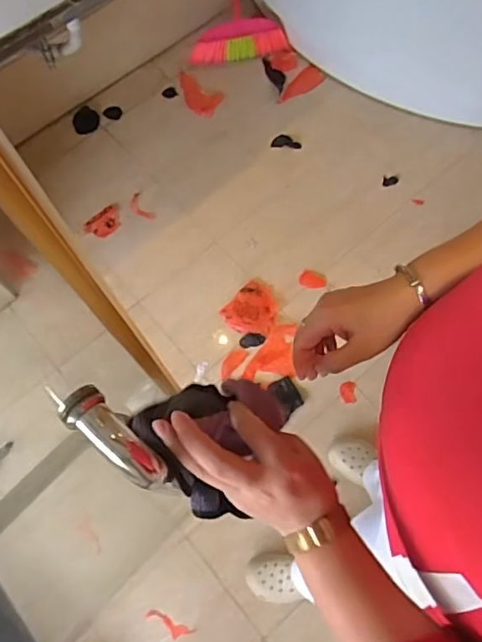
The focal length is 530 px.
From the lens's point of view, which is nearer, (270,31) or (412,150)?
(412,150)

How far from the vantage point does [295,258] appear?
1614 mm

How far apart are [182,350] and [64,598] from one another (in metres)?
0.651

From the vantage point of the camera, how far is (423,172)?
185.3 centimetres

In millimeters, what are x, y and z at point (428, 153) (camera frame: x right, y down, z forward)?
(683, -612, 1916)

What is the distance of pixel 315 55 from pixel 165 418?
2233 millimetres

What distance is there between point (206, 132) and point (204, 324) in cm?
77.1

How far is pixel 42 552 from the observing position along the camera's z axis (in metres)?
1.256

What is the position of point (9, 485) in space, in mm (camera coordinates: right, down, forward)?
(-572, 405, 1337)

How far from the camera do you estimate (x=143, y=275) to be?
5.003ft

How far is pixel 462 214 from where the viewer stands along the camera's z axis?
1.749 meters

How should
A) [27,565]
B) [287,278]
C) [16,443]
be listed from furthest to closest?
[287,278] > [16,443] > [27,565]

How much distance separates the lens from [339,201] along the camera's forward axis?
176.6 centimetres

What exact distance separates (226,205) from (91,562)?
107.6 centimetres

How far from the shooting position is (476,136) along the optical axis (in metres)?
2.002

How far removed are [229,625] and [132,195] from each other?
125.2 centimetres

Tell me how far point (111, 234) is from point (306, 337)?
4.200 feet

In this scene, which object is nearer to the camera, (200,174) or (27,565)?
(27,565)

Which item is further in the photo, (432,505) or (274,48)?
(274,48)

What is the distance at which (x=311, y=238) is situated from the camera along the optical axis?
1.659m

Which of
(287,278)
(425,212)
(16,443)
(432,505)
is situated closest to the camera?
(432,505)

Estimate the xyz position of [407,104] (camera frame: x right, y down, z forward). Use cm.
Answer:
(74.6, -97.5, 235.4)

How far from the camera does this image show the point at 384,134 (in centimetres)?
195.8
